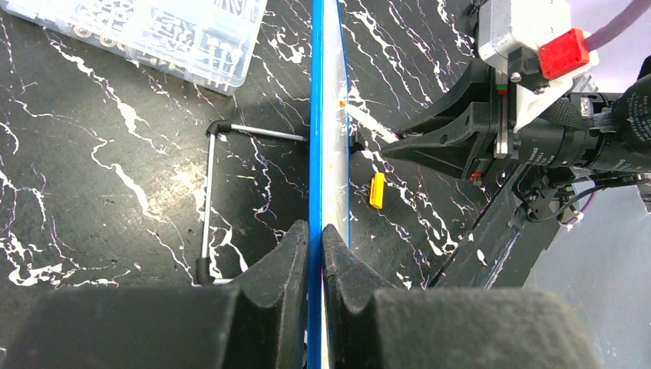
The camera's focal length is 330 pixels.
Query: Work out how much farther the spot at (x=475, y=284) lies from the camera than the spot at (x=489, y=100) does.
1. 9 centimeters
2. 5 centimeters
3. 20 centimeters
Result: 3
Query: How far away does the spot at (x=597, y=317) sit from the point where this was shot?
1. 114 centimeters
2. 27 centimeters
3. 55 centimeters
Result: 3
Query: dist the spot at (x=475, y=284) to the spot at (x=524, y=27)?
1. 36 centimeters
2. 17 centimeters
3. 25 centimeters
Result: 1
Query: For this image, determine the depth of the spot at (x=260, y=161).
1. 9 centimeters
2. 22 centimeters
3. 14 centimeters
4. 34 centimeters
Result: 4
